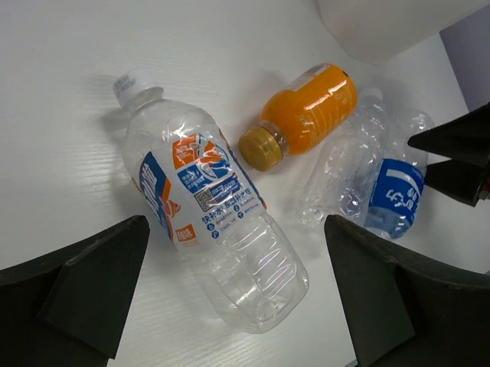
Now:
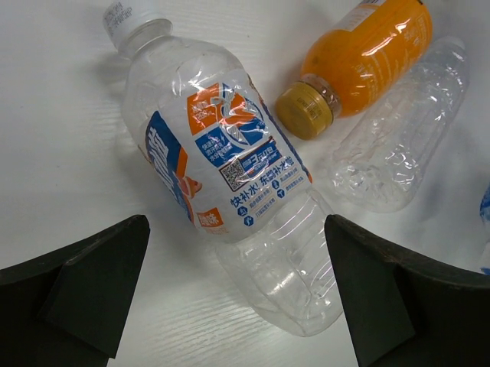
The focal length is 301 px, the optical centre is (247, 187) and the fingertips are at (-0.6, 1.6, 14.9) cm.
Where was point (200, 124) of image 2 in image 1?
[181, 162]
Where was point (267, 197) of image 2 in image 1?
[230, 217]
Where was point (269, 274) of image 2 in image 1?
[231, 279]
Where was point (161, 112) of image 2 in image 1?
[153, 152]
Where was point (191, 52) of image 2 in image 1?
[177, 111]
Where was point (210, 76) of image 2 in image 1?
[190, 128]
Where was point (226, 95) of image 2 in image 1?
[201, 142]
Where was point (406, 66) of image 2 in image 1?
[338, 118]
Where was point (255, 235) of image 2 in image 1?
[220, 246]
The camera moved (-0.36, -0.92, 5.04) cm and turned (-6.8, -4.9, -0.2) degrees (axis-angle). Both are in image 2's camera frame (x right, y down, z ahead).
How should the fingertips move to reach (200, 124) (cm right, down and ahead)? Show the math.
In image 1: (181, 162)
Lens distortion: small
With the camera's turn undone = (181, 162) rotated by (6.8, 4.9, 0.2) degrees = (207, 126)
Disparity in x = 207 - 200 = 7 px, too small to triangulate
Depth: about 13.2 cm
Right of the camera = (x - centre x) * depth / focal length = (200 - 247) * 13.2 / 301 = -2.1 cm
Down from the camera = (y - centre y) * depth / focal length = (124 - 187) * 13.2 / 301 = -2.8 cm
Offset = (right, down, depth) - fingertips = (-2.1, -2.8, 13.2) - (-0.6, 1.6, 14.9) = (-1.5, -4.4, -1.7) cm
Is that point where the fingertips would close? no
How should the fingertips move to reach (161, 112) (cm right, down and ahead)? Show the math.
In image 1: (153, 152)
Lens distortion: small
With the camera's turn undone = (153, 152) rotated by (6.8, 4.9, 0.2) degrees = (179, 116)
Disparity in x = 179 - 161 = 18 px
Pixels from centre = 179 - 247 = -68 px
Depth = (focal length * move right - pixels from centre * move ahead) / disparity = (301 * (-0.36) - (-68) * 5.04) / 18 = (-108.36 - (-342.72)) / 18 = 234.36 / 18 = 13.0 cm
Right of the camera = (x - centre x) * depth / focal length = (161 - 247) * 13.0 / 301 = -3.7 cm
Down from the camera = (y - centre y) * depth / focal length = (112 - 187) * 13.0 / 301 = -3.2 cm
Offset = (right, down, depth) - fingertips = (-3.7, -3.2, 13.0) - (-0.6, 1.6, 14.9) = (-3.1, -4.8, -1.9) cm
Is that point where the fingertips would close? no
